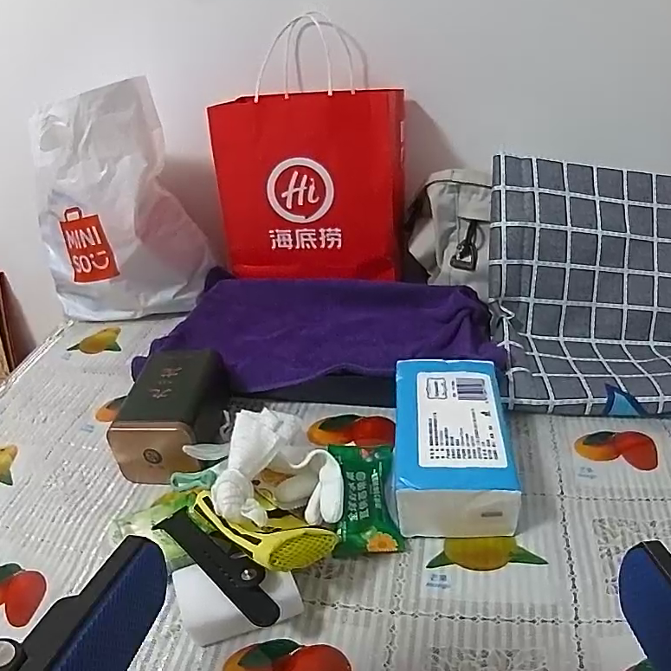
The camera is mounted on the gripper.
Measured along the camera's axes, the move that sends the purple cloth at <279, 333> to where the blue tissue pack at <457, 486> is comes to 0.18 meters right, 0.13 meters down and 0.27 meters back.
toward the grey bag at <452, 208>, the camera-relative depth direction for the blue tissue pack at <457, 486>: farther
Considering only the image's vertical axis, the way the blue tissue pack at <457, 486> lies from the grey bag at <452, 208> is down.
The photo shows the purple cloth at <279, 333>, relative to the grey bag at <452, 208>, on the left.
